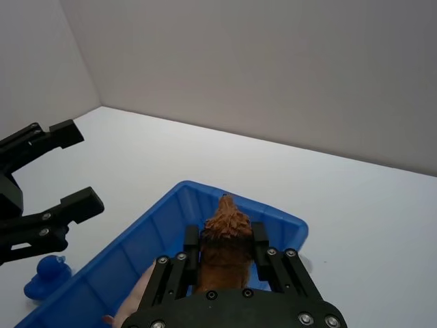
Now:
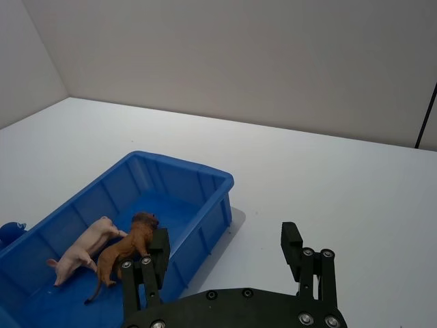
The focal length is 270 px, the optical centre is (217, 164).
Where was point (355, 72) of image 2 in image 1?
out of view
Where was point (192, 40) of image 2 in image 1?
[243, 56]
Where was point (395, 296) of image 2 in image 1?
out of view
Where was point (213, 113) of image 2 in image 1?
[258, 134]
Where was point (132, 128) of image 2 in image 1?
[170, 146]
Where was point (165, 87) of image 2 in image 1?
[207, 103]
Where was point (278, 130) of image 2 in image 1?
[334, 157]
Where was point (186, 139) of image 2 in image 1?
[230, 162]
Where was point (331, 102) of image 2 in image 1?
[404, 131]
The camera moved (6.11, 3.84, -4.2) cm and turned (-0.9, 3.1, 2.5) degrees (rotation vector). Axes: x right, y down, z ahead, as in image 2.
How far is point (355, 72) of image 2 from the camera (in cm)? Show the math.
Same point in image 1: out of view, so can't triangulate
Estimated depth ≈ 40.4 cm
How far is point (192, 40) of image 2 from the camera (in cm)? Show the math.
Same point in image 1: (243, 56)
Lens distortion: small
With the camera's turn undone = (243, 56) rotated by (0.9, -3.1, -2.5) degrees = (224, 51)
Disparity in x = 224 - 192 = 32 px
Pixels from centre = 224 - 217 = 7 px
Depth = (focal length × move right - pixels from centre × move ahead) / disparity = (270 × 6.11 - 7 × (-4.2)) / 32 = (1649.7 - (-29.4)) / 32 = 1679.1 / 32 = 52.5 cm
